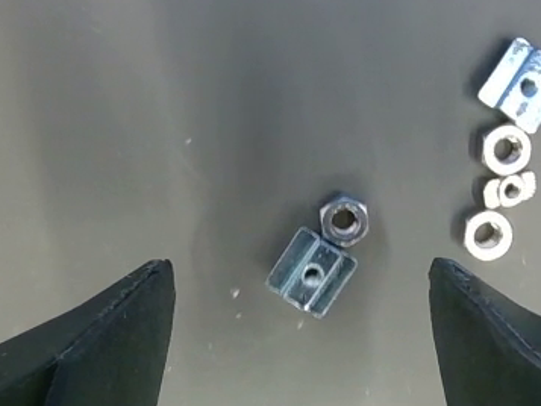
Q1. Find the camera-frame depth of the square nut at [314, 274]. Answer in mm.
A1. 168 millimeters

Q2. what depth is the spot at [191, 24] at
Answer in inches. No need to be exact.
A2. 6 inches

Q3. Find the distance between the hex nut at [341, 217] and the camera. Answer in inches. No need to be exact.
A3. 7 inches

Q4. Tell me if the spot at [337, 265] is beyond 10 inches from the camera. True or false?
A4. false

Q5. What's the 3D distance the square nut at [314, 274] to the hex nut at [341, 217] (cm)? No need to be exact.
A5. 2 centimeters

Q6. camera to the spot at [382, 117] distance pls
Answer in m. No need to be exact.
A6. 0.16 meters

